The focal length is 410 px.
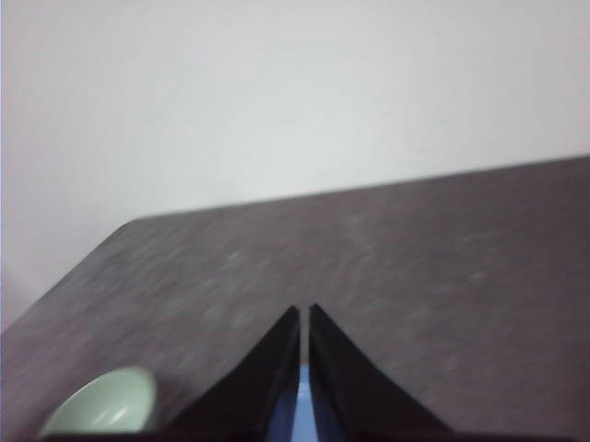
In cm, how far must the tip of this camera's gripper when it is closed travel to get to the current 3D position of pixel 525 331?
39.0

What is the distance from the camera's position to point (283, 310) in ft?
1.883

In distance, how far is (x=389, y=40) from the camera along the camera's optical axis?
0.639m

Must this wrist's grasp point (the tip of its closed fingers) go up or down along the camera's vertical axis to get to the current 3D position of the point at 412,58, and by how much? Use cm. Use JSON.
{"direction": "up", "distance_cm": 27.9}

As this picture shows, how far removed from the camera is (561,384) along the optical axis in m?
0.372

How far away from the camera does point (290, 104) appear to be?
749 millimetres

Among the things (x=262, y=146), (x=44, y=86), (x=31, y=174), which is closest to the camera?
(x=262, y=146)

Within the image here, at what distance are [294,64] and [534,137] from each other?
0.404 m

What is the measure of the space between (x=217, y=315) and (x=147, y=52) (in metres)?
0.504

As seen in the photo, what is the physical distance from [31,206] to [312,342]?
1.273m

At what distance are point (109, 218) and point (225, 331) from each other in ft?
2.118

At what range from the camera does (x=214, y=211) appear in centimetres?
93.8

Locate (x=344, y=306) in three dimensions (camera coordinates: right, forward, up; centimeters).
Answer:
(5.5, 54.4, -11.4)

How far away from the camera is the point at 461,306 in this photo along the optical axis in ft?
1.584

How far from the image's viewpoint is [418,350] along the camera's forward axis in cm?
45.0

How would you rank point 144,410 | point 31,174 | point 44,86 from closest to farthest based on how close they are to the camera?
1. point 144,410
2. point 44,86
3. point 31,174

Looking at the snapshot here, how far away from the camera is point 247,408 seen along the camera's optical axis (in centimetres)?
7.2

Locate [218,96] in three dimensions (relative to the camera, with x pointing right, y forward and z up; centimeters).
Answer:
(-15.9, 78.3, 23.3)

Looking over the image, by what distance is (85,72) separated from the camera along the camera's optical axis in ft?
2.751

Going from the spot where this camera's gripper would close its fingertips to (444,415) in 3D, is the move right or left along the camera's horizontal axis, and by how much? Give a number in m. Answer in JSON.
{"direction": "right", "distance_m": 0.130}

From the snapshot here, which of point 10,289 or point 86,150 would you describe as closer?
point 86,150

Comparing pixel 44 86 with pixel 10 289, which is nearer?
pixel 44 86

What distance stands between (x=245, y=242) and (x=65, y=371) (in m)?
0.341

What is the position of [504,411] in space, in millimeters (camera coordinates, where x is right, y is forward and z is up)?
(179, 369, -170)

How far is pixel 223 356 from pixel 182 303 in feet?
0.532

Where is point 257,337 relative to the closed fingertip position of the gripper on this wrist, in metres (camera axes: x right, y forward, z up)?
(-0.060, 0.424, -0.126)

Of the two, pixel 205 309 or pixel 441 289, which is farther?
pixel 205 309
